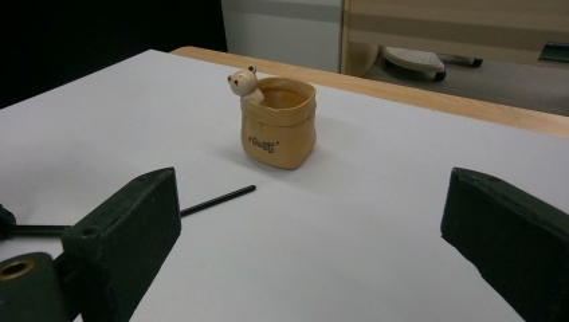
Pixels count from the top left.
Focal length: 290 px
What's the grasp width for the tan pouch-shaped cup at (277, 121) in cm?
around 7.5 cm
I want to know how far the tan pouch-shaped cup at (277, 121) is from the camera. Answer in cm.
around 27.9 cm
